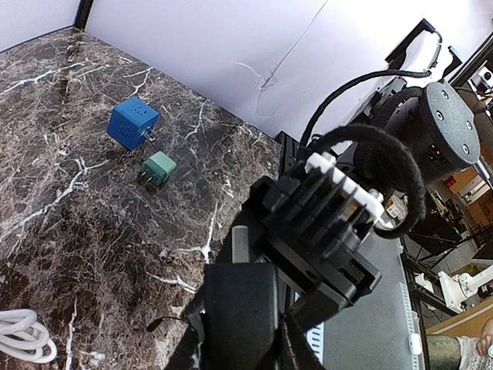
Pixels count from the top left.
Which way should the camera turn, right or left, for the blue cube at pixel [134, 119] to leave the frame before whatever is at the centre of the current view does?
[A] left
[B] right
-> [B] right
Is a left pan the correct fix for the dark green plug block at pixel [159, 166] being off-centre?
[A] yes
[B] no
-> [A] yes
